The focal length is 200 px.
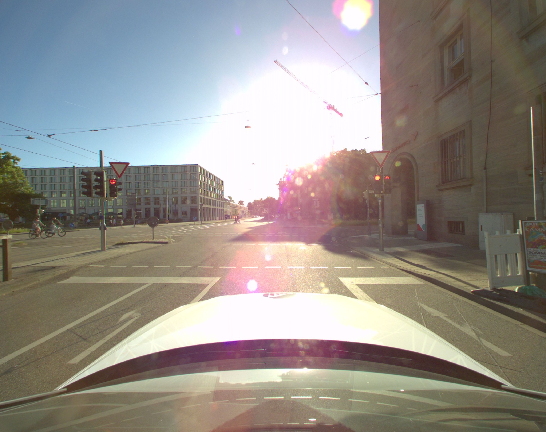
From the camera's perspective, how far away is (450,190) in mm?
8834

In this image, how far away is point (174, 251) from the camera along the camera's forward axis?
30.3 ft

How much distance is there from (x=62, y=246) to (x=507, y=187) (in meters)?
20.8

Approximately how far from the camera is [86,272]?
19.0ft

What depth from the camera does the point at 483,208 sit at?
7425 mm

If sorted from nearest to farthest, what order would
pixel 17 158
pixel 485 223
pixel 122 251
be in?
pixel 485 223 < pixel 122 251 < pixel 17 158

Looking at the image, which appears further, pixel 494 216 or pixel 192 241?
pixel 192 241

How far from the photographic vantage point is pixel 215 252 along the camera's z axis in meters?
8.83

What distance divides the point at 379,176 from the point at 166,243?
11338 mm

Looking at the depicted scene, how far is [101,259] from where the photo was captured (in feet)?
24.2

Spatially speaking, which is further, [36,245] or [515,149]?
[36,245]

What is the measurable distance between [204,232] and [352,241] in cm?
1355

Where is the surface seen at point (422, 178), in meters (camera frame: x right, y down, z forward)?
(7.52, -1.87, 10.57)

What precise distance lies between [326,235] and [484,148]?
9.98 meters

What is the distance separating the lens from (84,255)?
8.12 meters

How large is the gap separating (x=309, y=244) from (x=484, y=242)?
25.6ft

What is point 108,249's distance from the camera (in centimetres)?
962

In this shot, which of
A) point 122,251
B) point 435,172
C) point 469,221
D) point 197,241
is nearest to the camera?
point 469,221

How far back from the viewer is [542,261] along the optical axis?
3.45 metres

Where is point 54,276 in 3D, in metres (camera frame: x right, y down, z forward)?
(-5.86, 1.61, 5.39)

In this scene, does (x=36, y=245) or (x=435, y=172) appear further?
(x=36, y=245)

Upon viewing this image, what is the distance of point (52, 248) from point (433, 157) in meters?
20.0

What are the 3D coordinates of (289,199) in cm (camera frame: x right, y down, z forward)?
(309, -367, 4985)
